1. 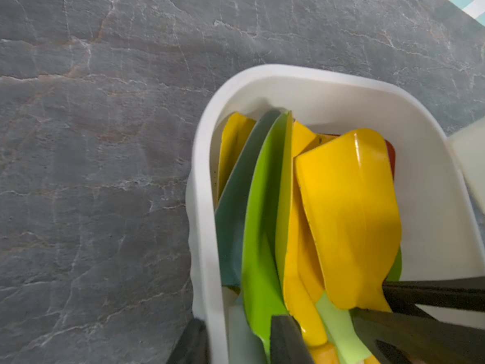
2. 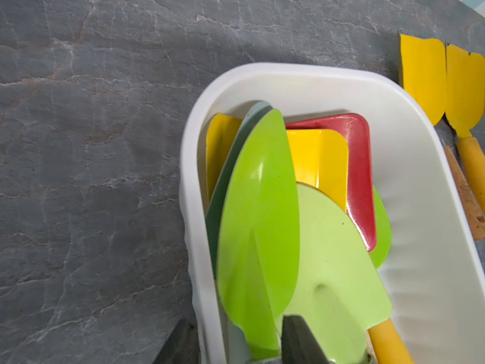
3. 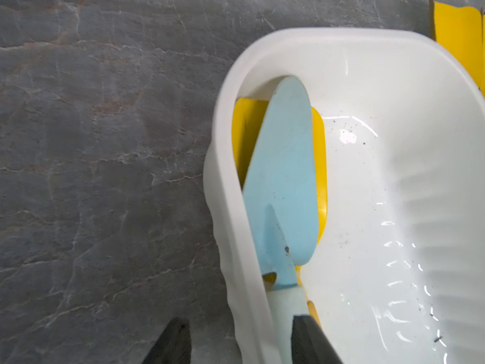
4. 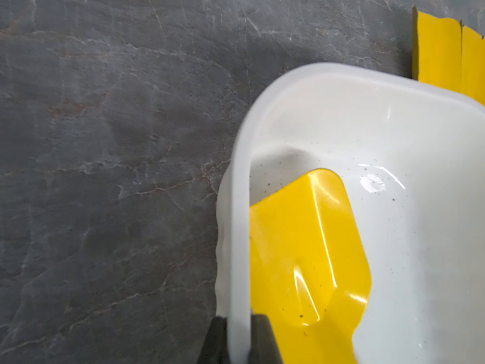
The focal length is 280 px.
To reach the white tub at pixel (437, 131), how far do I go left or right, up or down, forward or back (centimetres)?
11.4 to the right, 4.1 up, 8.7 forward
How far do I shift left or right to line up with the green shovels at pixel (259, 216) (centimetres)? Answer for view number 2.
1.2 to the right
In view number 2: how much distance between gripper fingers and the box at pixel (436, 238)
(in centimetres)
16.2
